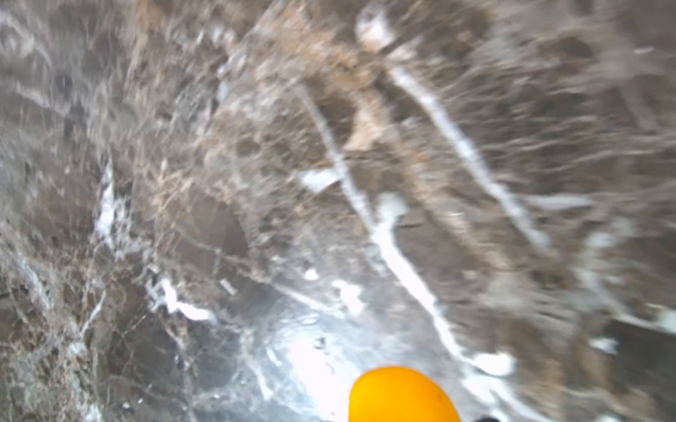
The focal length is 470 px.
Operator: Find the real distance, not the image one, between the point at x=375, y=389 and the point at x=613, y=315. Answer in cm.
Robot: 9.7 cm
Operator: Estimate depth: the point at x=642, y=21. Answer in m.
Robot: 0.141 m
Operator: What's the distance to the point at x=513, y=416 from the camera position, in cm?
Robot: 15.3 cm
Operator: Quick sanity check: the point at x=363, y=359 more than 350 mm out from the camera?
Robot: No
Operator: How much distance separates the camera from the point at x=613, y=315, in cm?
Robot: 14.2 cm
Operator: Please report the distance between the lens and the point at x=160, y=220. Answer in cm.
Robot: 20.2 cm
